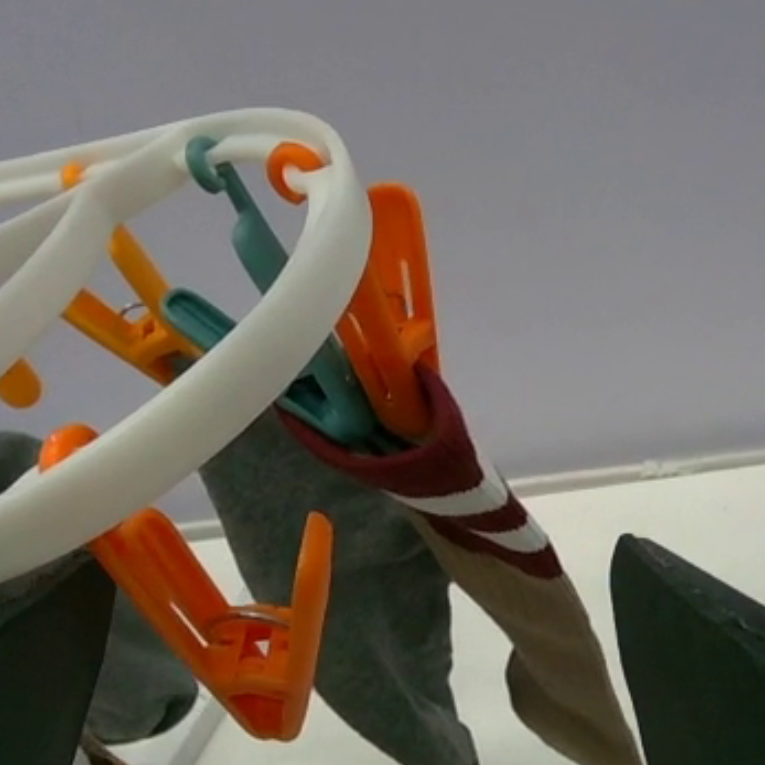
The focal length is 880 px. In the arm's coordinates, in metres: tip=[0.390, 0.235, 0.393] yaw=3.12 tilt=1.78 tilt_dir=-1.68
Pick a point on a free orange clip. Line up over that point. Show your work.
Free orange clip: pixel (173, 580)
Going straight down, the gripper lands at: (359, 566)
Gap right in the image ≈ -0.030 m
Gap up in the image ≈ -0.002 m
Image right, in the arm's axes = (cos(yaw), sin(yaw)) = (cos(3.12), sin(3.12)) = (-1.000, 0.022)
Image up, in the arm's axes = (-sin(yaw), cos(yaw)) = (-0.022, -1.000)
Move = gap right × image right + gap up × image up = -0.030 × (-1.000, 0.022) + (-0.002) × (-0.022, -1.000) = (0.030, 0.001) m
Goal = tip + move = (0.390, 0.235) + (0.030, 0.001) = (0.420, 0.236) m
Distance to move = √(0.030² + 0.001²) = 0.030 m
Lined up to begin with (within 0.02 m)? 0.030 ≥ 0.02, so no
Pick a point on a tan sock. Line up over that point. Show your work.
Tan sock: pixel (486, 541)
Going straight down, the gripper lands at: (359, 566)
Gap right in the image ≈ 0.010 m
Gap up in the image ≈ 0.049 m
Image right, in the arm's axes = (cos(yaw), sin(yaw)) = (cos(3.12), sin(3.12)) = (-1.000, 0.022)
Image up, in the arm's axes = (-sin(yaw), cos(yaw)) = (-0.022, -1.000)
Move = gap right × image right + gap up × image up = 0.010 × (-1.000, 0.022) + 0.049 × (-0.022, -1.000) = (-0.011, -0.049) m
Goal = tip + move = (0.390, 0.235) + (-0.011, -0.049) = (0.379, 0.186) m
Distance to move = √((-0.011)² + (-0.049)²) = 0.050 m
Lined up to begin with (within 0.02 m)? 0.050 ≥ 0.02, so no
